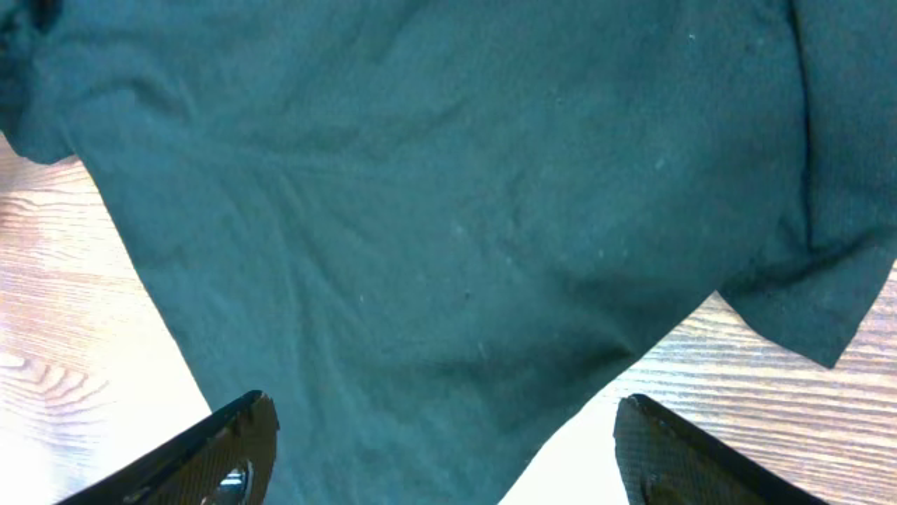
Could you tell me the side and height adjustment to line the gripper up with the dark fabric near [440, 191]?
Getting the TCP in line with the dark fabric near [440, 191] takes 3 millimetres left and 0 millimetres up.
The dark fabric near [440, 191]: how far in front of the fingers, along the direction the hand points?
The fingertips would draw even with the dark fabric near [440, 191] after a forward move of 158 millimetres.
